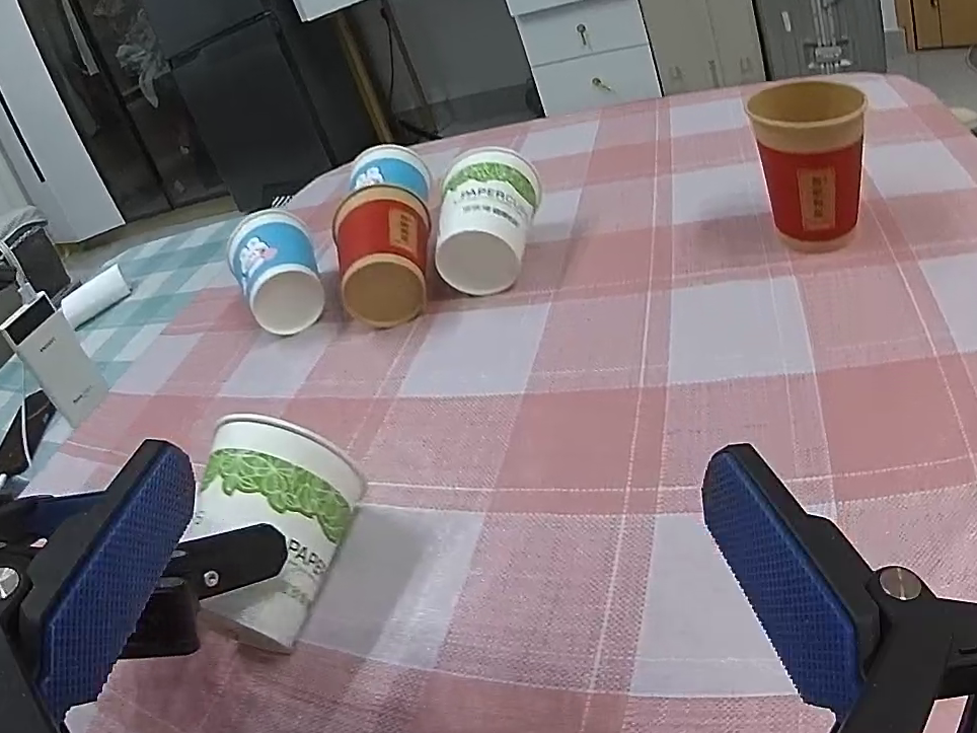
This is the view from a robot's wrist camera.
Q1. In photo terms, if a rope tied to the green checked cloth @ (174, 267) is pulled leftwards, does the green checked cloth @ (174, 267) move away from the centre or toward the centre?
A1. away from the centre

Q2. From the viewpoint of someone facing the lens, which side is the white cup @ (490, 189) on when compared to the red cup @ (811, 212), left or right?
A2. right

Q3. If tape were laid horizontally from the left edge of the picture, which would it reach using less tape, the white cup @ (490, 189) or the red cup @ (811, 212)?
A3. the white cup

